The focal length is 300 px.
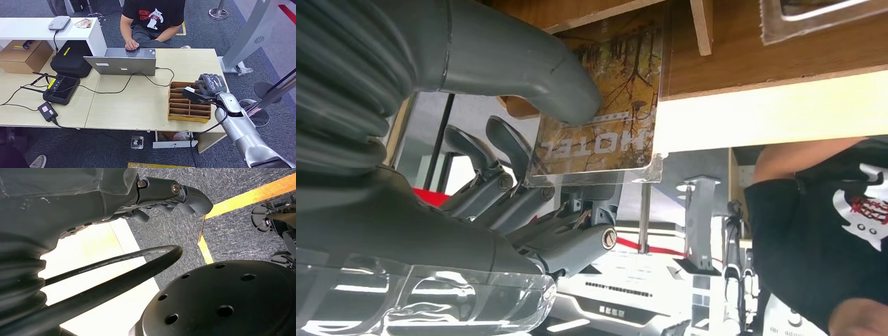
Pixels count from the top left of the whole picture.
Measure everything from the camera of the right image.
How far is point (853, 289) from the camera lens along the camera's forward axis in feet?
2.007

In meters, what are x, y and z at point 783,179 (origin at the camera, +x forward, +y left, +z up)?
(0.756, -0.490, -0.019)

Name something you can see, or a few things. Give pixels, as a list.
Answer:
- card [603,119]

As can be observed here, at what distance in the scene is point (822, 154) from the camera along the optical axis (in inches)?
26.83

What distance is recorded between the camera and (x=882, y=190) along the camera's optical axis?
0.626 m

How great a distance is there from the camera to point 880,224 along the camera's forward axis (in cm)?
61.6

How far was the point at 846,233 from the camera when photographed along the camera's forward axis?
0.646m

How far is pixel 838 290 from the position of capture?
62.6cm

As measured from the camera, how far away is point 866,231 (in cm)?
62.8

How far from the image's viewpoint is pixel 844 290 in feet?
2.032

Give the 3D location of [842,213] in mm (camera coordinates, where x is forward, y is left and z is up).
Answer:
(662, -559, -91)
